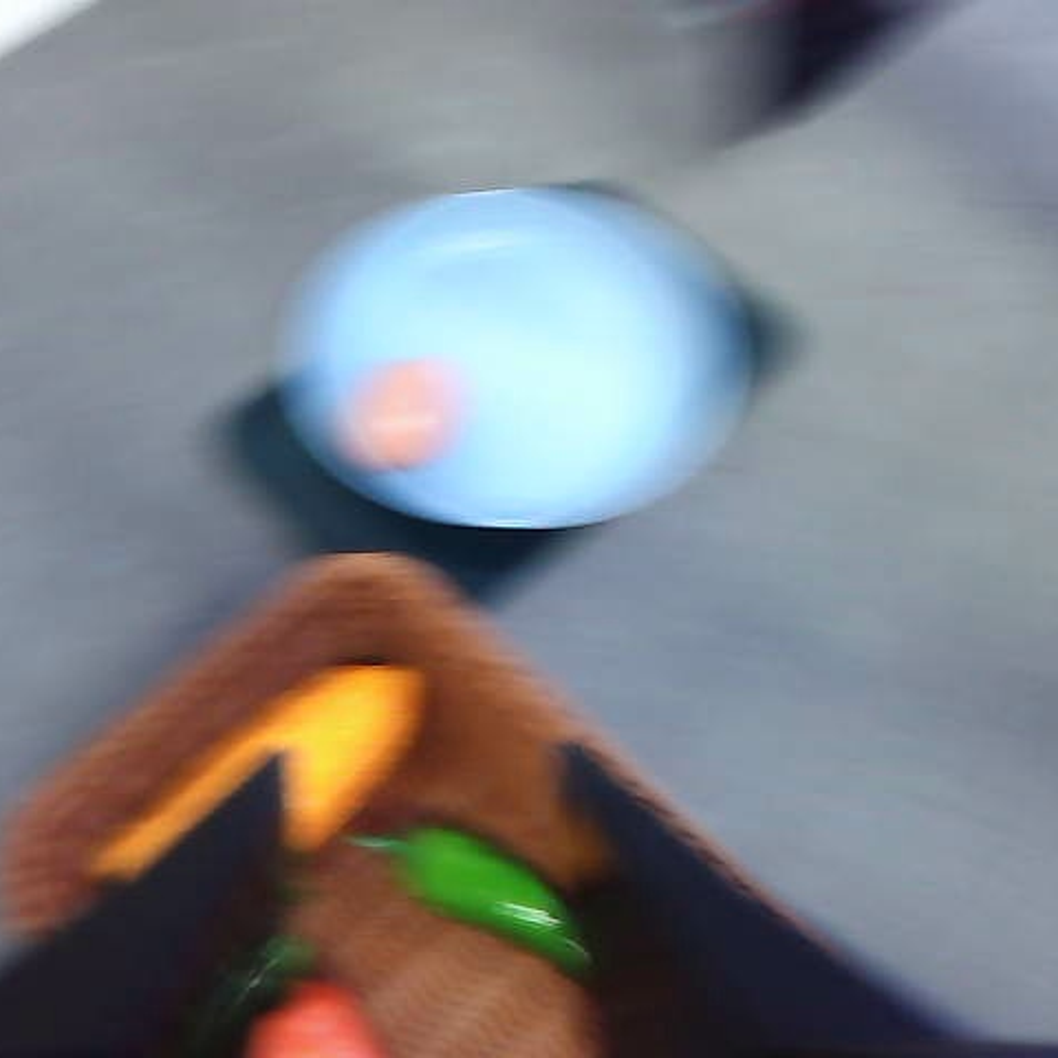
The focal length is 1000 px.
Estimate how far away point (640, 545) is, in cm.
48.4
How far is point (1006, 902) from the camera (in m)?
0.399
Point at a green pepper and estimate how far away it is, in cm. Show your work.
Location: (455, 871)
Edges: (464, 919), (498, 850)
Size in the image = √((498 − 464)² + (919 − 850)²) = 77 px
Actual size ≈ 2.8 cm
Distance from the camera = focal length × actual size / size in the image = 1000 × 2.8 / 77 = 36.4 cm
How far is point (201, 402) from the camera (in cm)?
53.9
